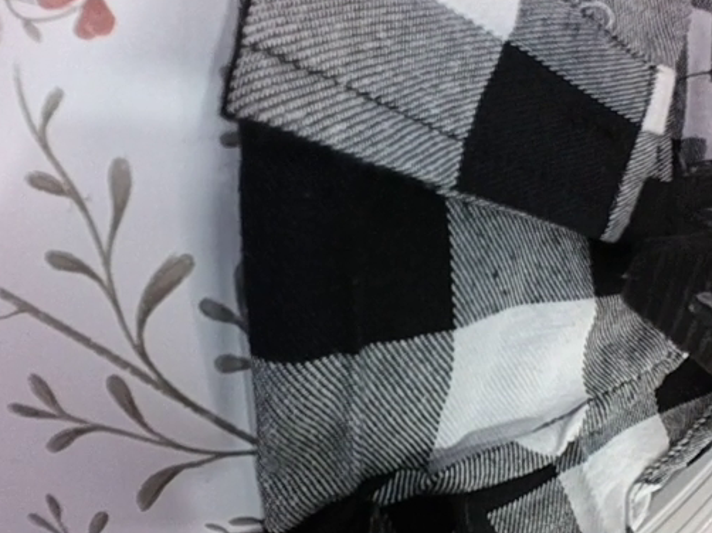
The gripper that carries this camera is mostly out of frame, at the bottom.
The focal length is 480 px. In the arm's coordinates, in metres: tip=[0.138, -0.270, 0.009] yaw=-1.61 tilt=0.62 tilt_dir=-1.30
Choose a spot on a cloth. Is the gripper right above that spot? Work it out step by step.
Cloth: pixel (460, 114)
Spot straight below the gripper: (421, 523)
Error right in the picture ≈ 0.003 m
Error up in the picture ≈ 0.080 m
Picture right, in the arm's axes = (cos(yaw), sin(yaw)) = (cos(-1.61), sin(-1.61)) = (-0.039, -0.999)
Picture up, in the arm's axes = (-sin(yaw), cos(yaw)) = (0.999, -0.039)
Move = error right * picture right + error up * picture up = 0.003 * (-0.039, -0.999) + 0.080 * (0.999, -0.039) = (0.080, -0.006) m
Target = tip + move = (0.138, -0.270) + (0.080, -0.006) = (0.218, -0.276) m
Distance to move = sqrt(0.080^2 + (-0.006)^2) = 0.080 m
Lined up (within 0.02 m)? 0.080 >= 0.02, so no
